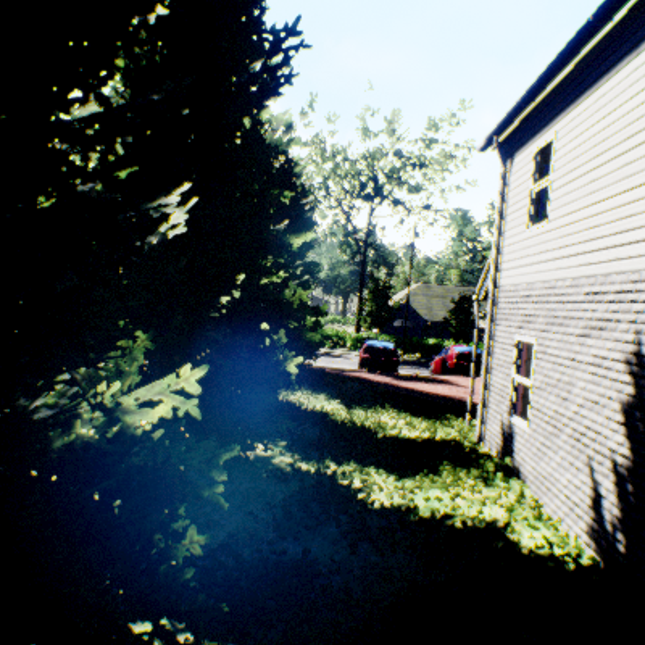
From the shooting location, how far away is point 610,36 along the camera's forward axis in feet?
23.2

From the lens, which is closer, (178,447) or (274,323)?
(178,447)

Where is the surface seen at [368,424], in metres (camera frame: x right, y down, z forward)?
(1.13, 2.62, 13.51)

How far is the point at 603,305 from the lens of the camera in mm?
6813

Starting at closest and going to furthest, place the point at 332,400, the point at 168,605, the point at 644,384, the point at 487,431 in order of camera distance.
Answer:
the point at 168,605
the point at 644,384
the point at 487,431
the point at 332,400

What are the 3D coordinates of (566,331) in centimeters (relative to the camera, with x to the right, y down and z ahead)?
(354, 12, 782)

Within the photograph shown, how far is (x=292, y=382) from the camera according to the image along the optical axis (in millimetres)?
10543

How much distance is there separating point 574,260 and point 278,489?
20.4 ft

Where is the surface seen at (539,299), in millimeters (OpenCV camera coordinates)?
(3626, -410, 8977)

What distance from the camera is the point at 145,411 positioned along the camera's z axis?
5.39 metres

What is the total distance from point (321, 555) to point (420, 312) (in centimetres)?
5354

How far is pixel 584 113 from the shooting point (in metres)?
7.80

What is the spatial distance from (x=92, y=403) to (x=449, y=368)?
21.2 meters

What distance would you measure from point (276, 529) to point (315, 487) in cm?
161

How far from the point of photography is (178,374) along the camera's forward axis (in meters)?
8.61

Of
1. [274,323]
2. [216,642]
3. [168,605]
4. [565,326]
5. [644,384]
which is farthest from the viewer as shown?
[274,323]

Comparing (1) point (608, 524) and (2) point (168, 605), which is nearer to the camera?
(2) point (168, 605)

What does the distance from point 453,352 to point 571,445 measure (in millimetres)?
17299

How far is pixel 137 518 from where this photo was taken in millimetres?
3452

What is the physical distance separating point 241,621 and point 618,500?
14.6 ft

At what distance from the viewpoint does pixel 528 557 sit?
6.46 m

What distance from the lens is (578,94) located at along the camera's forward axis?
8.08 m
